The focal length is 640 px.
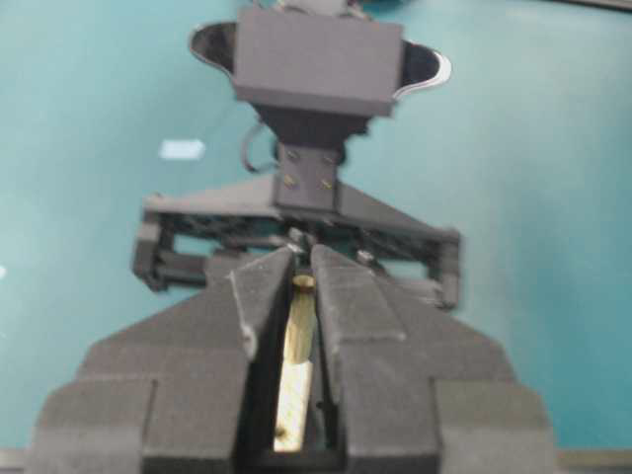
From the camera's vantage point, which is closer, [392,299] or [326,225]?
[392,299]

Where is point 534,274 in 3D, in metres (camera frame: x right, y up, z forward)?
(0.138, -0.018, 0.397)

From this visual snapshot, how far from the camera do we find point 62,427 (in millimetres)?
77

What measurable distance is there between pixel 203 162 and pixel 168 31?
16.9 centimetres

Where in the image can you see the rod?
(298,350)

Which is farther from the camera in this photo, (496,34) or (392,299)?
(496,34)

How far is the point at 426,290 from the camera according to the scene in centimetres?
28.6

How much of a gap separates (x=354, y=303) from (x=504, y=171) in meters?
0.378

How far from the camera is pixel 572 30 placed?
603mm

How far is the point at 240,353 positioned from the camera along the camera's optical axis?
8.9 cm

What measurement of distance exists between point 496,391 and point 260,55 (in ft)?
0.531

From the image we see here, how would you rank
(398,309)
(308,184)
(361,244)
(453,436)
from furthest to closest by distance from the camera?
(361,244) → (308,184) → (398,309) → (453,436)

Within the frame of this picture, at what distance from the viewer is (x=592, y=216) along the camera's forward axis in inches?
17.14

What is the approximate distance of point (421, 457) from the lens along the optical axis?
3.06 inches

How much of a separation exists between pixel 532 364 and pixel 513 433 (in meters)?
0.294

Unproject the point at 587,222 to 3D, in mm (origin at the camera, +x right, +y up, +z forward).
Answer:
(185, 16, 431)

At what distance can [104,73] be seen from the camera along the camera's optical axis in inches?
19.46

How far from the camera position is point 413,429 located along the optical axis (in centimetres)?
7.8
